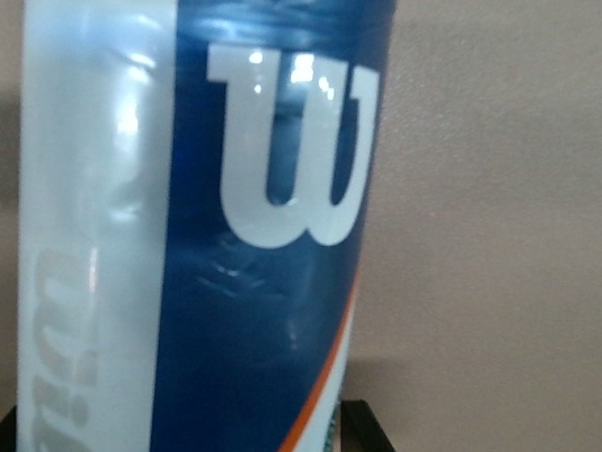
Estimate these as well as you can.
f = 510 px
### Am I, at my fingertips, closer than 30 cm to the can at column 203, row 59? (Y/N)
Y

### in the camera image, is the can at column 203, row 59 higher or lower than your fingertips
higher

